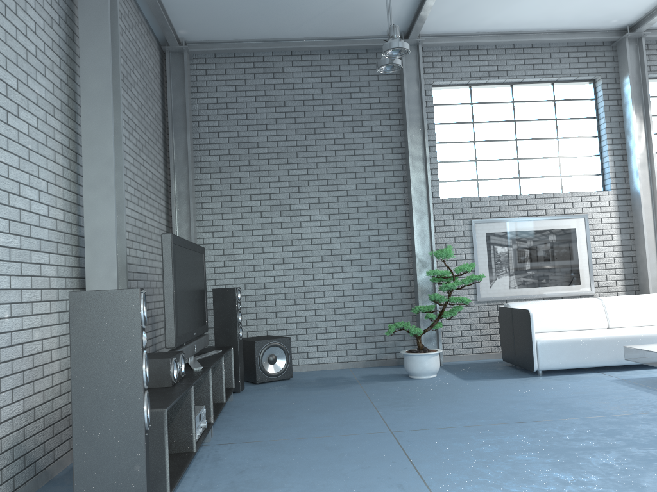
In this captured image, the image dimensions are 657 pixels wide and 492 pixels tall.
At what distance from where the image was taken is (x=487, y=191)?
7.30 meters

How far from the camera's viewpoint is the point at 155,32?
21.3ft

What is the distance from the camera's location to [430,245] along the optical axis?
6.79 m

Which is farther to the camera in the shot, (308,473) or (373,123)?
(373,123)

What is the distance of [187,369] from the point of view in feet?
12.7

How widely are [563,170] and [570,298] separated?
6.14 ft

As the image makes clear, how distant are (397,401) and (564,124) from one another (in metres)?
4.64

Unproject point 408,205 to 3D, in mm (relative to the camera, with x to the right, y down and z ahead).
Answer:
(986, -495, 7023)

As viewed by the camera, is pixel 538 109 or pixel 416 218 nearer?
pixel 416 218

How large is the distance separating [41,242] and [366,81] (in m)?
4.82

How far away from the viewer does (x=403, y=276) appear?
6.96 metres

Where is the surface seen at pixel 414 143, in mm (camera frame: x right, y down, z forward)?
(1041, -1234, 6864)

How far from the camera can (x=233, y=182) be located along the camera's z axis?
6918 mm

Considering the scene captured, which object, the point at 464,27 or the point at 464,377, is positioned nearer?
the point at 464,377

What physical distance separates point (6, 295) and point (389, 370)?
447cm

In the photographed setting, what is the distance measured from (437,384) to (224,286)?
2.79 meters

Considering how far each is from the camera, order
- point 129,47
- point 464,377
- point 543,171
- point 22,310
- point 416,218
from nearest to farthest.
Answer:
point 22,310
point 129,47
point 464,377
point 416,218
point 543,171

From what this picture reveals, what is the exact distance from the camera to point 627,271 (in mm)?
7123

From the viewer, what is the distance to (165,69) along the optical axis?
697cm

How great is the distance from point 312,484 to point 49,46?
305 cm

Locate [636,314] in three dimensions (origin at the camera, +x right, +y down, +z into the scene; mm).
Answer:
(3396, 760, 6267)

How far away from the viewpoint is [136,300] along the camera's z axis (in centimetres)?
207

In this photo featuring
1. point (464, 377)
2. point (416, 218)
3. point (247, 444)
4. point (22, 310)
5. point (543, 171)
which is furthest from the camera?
point (543, 171)
